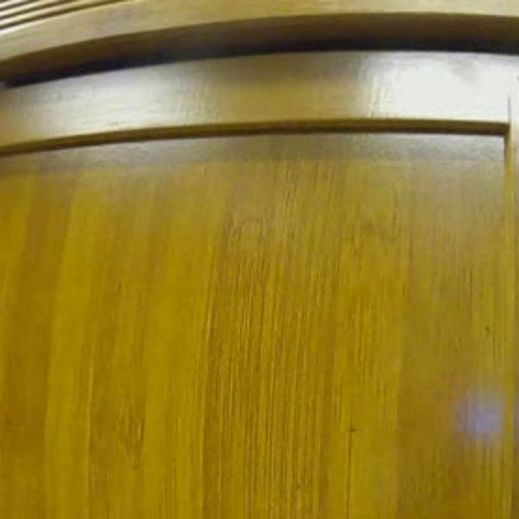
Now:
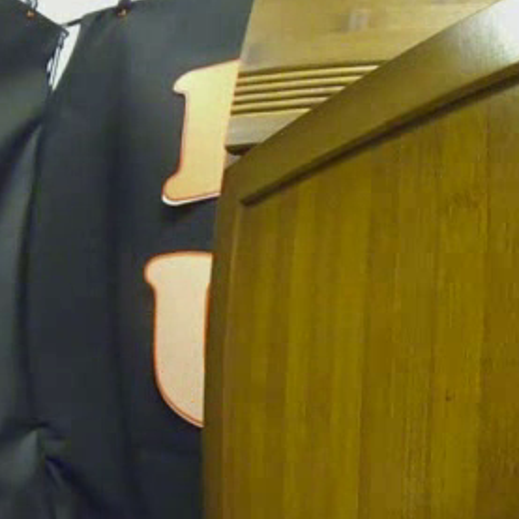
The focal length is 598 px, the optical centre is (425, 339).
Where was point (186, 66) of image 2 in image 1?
hidden
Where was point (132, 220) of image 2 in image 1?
out of view
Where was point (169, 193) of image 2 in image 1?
hidden
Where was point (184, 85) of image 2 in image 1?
hidden
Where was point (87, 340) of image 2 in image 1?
out of view
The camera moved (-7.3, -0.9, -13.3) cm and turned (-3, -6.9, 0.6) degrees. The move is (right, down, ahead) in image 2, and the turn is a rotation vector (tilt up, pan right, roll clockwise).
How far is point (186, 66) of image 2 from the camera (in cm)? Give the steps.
In image 1: hidden, so can't triangulate
Estimated depth ≈ 94.5 cm
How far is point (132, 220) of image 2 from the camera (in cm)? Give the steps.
In image 1: out of view, so can't triangulate
Estimated depth ≈ 95.7 cm
